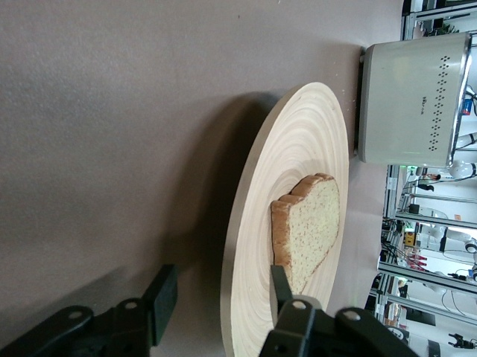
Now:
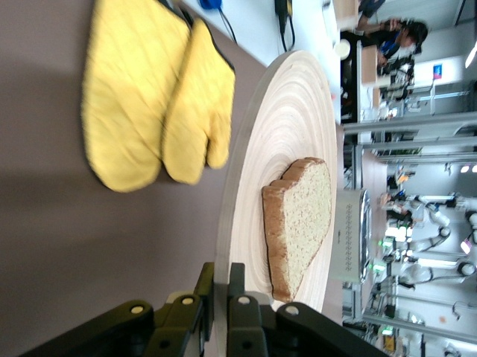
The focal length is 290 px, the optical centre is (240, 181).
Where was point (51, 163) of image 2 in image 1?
out of view
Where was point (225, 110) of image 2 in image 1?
out of view
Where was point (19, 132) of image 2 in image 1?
out of view
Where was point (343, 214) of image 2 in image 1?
[433, 71]
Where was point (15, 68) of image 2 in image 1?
out of view
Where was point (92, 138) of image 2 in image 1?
out of view
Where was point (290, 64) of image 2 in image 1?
moved
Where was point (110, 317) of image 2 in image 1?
on the gripper
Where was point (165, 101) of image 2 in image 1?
out of view
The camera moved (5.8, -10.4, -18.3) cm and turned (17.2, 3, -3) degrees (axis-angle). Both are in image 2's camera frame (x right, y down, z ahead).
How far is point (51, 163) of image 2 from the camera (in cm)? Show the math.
Same point in image 1: out of view, so can't triangulate
Depth by eye ≈ 25.8 cm
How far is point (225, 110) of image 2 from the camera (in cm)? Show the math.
Same point in image 1: out of view, so can't triangulate
Depth by eye ≈ 46.5 cm
